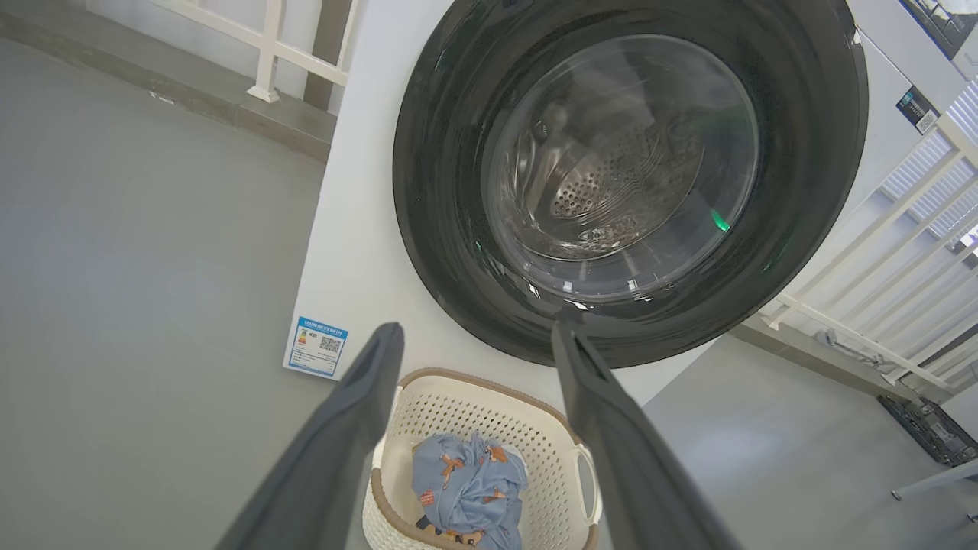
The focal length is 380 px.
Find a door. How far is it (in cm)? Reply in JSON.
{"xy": [443, 230], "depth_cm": 40.5}
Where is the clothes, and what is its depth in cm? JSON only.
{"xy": [466, 490], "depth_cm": 45.2}
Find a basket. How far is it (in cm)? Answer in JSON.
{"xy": [489, 413], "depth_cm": 58.2}
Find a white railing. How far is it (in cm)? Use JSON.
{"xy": [864, 243], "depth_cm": 145.0}
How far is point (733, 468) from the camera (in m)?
0.897
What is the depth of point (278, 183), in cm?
93.6
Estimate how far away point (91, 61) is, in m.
0.946
